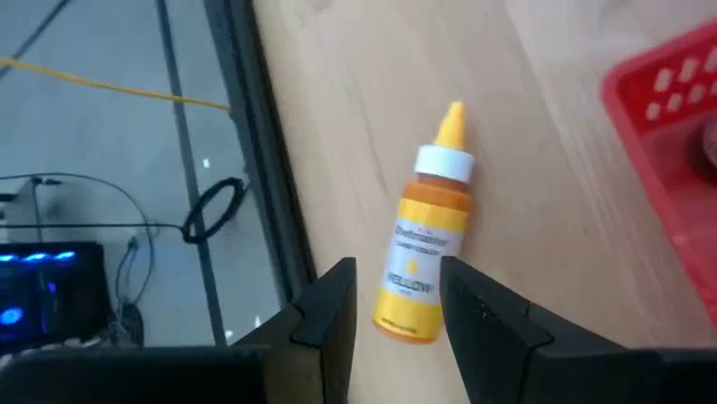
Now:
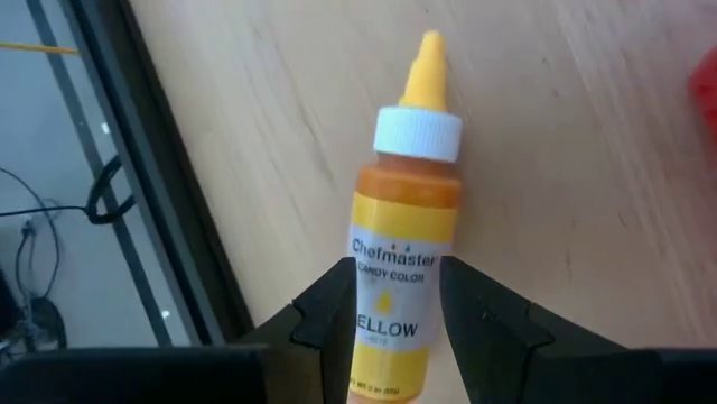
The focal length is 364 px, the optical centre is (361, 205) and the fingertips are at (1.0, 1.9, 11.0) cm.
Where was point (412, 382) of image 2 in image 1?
[427, 328]
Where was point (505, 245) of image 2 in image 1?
[504, 244]
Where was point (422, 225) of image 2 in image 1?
[443, 218]
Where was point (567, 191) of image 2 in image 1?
[548, 210]
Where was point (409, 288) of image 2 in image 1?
[429, 259]
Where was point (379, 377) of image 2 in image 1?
[403, 319]
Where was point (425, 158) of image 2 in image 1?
[447, 178]
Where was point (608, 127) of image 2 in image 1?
[578, 170]
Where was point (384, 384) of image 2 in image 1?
[407, 324]
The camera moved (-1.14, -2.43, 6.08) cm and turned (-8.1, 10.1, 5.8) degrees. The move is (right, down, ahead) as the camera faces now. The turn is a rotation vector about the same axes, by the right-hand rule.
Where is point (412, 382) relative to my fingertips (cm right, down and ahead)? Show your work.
In image 1: (427, 328)
Lens distortion: small
Corrected for the turn = (427, 328) rotated by (8.1, -10.1, -5.8) degrees = (370, 268)
Disparity in y = 268 - 382 = -114 px
Pixels from centre = 268 - 205 = 63 px
Depth = (focal length × move down - pixels from centre × move ahead) / disparity = (364 × (-2.43) - 63 × 6.08) / (-114) = (-884.52 - 383.04) / (-114) = -1267.56 / (-114) = 11.1 cm
Right of the camera = (x - centre x) × depth / focal length = (412 - 361) × 11.1 / 364 = 1.6 cm
Down from the camera = (y - centre y) × depth / focal length = (382 - 205) × 11.1 / 364 = 5.4 cm
Offset = (right, down, depth) - fingertips = (1.6, 5.4, 11.1) - (1.0, 1.9, 11.0) = (0.6, 3.5, 0.1) cm
If I closed now, would that point be between the fingertips? no
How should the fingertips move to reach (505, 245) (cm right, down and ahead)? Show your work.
In image 1: (504, 244)
Lens distortion: small
Corrected for the turn = (504, 244) rotated by (8.1, -10.1, -5.8) degrees = (434, 181)
Disparity in x = 434 - 505 = -71 px
Pixels from centre = 434 - 361 = 73 px
Depth = (focal length × move right - pixels from centre × move ahead) / disparity = (364 × (-1.14) - 73 × 6.08) / (-71) = (-414.96 - 443.84) / (-71) = -858.8 / (-71) = 12.1 cm
Right of the camera = (x - centre x) × depth / focal length = (505 - 361) × 12.1 / 364 = 4.8 cm
Down from the camera = (y - centre y) × depth / focal length = (245 - 205) × 12.1 / 364 = 1.3 cm
Offset = (right, down, depth) - fingertips = (4.8, 1.3, 12.1) - (1.0, 1.9, 11.0) = (3.8, -0.6, 1.1) cm
If I closed now, would that point be between the fingertips? maybe
